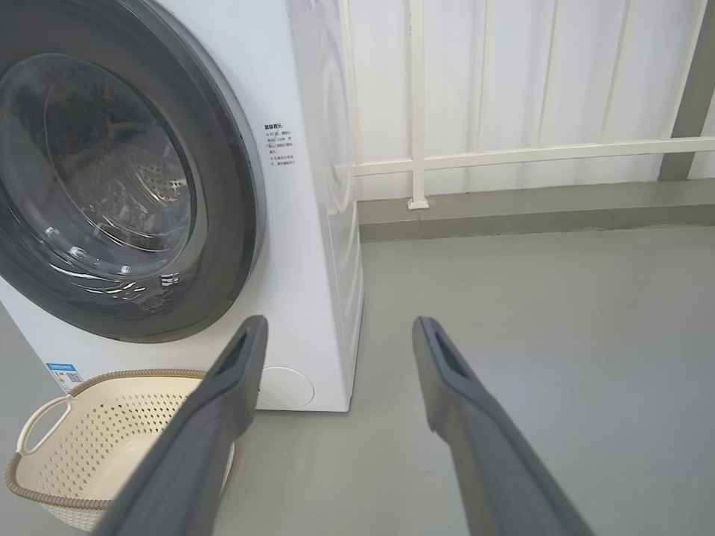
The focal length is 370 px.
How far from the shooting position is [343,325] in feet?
1.941

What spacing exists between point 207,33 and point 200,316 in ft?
1.116

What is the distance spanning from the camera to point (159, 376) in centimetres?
58.9

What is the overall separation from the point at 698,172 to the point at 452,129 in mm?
814

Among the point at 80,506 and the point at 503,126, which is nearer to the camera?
the point at 80,506

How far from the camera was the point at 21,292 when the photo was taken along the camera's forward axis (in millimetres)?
513

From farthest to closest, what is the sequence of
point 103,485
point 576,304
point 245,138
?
point 576,304 > point 103,485 > point 245,138

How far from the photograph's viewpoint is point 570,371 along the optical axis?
0.698m

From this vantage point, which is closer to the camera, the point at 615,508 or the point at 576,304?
the point at 615,508

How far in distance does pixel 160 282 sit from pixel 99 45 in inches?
11.53

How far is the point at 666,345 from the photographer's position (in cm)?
73.2

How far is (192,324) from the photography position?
49.9 centimetres

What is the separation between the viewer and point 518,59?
3.598 feet

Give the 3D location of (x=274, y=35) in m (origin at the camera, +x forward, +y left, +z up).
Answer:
(0.356, 0.082, 0.232)

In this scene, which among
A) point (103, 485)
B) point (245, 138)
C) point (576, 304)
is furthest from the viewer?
point (576, 304)

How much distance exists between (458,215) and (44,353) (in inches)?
45.28

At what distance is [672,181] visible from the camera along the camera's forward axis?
128.9cm

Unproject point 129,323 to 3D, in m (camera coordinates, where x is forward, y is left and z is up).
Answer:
(0.517, 0.338, -0.083)

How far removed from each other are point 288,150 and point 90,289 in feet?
1.221

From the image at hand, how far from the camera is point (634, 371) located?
0.682 meters

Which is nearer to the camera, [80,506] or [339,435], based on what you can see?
[80,506]

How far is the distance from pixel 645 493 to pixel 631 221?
97.2 centimetres

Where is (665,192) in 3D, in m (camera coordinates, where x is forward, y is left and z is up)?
(1.236, -0.995, 0.245)
